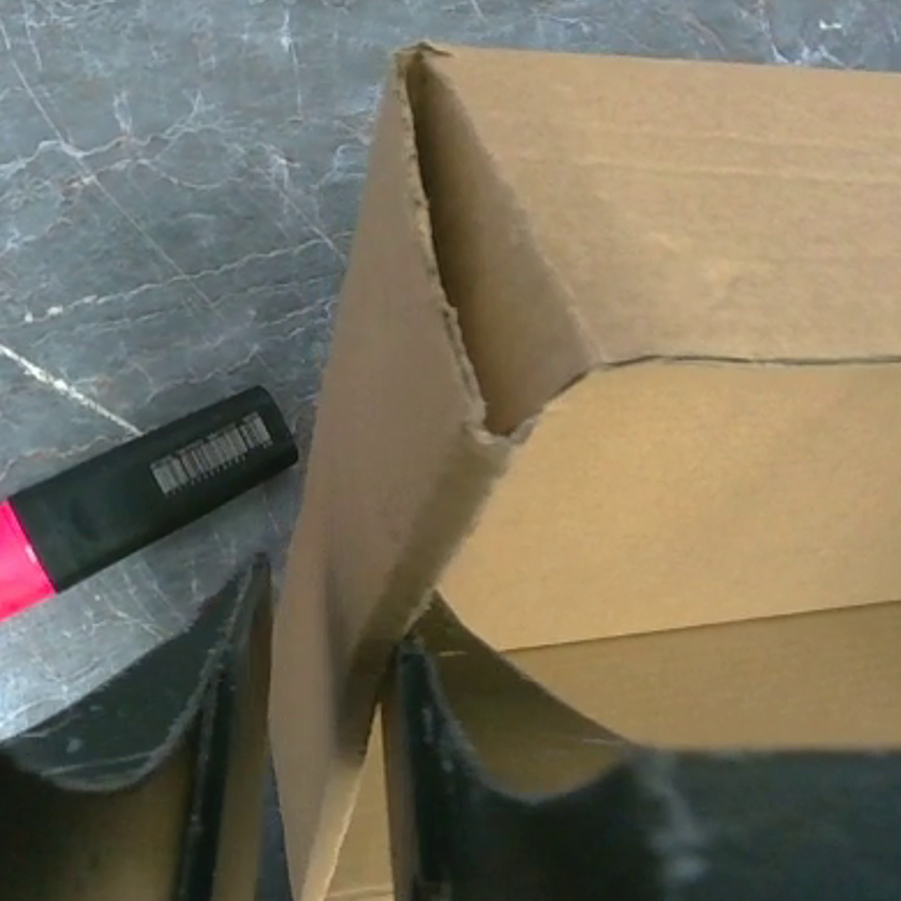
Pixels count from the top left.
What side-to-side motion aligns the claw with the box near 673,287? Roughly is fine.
right: 4 cm
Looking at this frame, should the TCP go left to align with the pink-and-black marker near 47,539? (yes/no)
yes
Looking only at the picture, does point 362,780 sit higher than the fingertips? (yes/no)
no
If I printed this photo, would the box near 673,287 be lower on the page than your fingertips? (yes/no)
no
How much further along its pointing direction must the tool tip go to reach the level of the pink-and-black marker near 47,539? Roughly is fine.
5 cm
